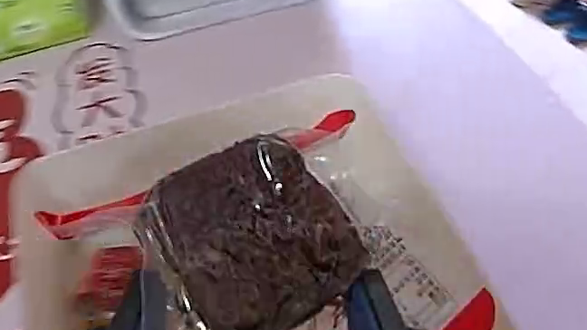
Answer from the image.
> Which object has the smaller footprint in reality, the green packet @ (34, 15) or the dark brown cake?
dark brown cake
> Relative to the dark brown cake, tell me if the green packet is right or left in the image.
left
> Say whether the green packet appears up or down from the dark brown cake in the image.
up
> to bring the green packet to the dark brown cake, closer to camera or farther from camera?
closer
